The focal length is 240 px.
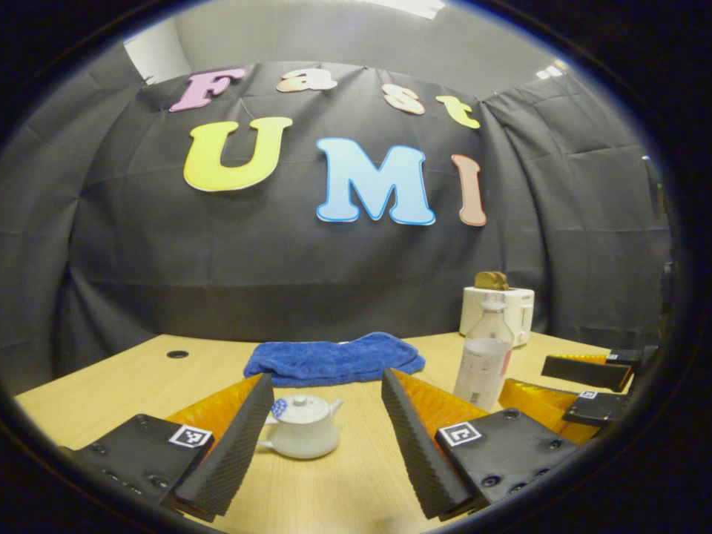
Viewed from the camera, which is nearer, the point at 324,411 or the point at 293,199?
the point at 324,411

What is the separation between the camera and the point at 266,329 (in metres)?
0.62

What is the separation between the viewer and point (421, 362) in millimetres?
449

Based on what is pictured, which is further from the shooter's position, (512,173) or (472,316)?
(512,173)

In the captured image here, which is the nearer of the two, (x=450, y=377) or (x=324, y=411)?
(x=324, y=411)

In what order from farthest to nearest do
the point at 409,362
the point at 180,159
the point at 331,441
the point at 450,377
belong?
the point at 180,159
the point at 409,362
the point at 450,377
the point at 331,441

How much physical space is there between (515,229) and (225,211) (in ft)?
3.39

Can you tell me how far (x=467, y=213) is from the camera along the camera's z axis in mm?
771

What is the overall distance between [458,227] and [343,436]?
2.494 ft

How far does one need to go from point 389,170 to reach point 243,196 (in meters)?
0.47

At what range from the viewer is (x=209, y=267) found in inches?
22.72

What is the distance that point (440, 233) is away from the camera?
0.75 metres

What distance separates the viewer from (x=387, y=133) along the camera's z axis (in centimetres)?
72.3

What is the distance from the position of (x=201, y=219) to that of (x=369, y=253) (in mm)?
513

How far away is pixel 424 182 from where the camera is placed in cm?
73.9

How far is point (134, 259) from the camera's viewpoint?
48.3 cm

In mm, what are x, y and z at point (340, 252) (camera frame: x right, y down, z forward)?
(-45, -47, 671)

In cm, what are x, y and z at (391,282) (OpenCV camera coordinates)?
(10.7, 5.1, 71.0)

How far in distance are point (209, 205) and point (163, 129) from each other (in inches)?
19.46

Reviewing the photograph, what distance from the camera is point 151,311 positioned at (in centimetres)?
52.6

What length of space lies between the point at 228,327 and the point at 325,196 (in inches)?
20.52

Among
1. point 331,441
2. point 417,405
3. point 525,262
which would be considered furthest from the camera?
point 525,262

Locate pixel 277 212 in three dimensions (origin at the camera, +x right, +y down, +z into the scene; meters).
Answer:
(-0.221, -0.179, 0.633)
